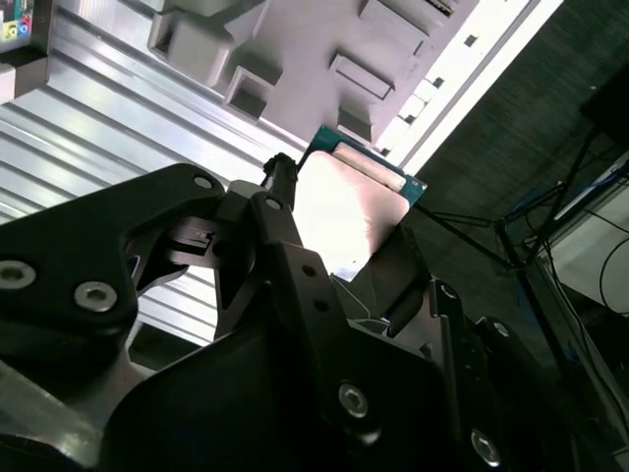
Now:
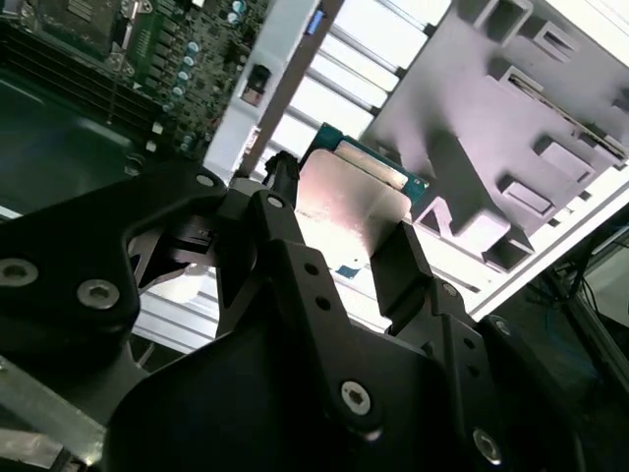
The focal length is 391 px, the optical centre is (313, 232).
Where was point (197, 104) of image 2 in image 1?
out of view
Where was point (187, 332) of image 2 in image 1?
hidden
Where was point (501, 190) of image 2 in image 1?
[329, 69]
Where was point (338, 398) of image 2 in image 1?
on the gripper
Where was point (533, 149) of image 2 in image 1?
[358, 16]
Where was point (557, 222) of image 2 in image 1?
[413, 119]
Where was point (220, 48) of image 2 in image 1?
out of view
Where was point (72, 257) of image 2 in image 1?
on the gripper
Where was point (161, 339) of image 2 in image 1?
hidden
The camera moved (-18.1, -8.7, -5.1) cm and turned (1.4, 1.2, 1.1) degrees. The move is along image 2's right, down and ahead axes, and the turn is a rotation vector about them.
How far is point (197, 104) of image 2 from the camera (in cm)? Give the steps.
Match in image 1: out of view, so can't triangulate
Depth ≈ 34.9 cm
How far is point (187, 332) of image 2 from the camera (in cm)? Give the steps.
Match in image 1: hidden, so can't triangulate
Depth ≈ 55.9 cm
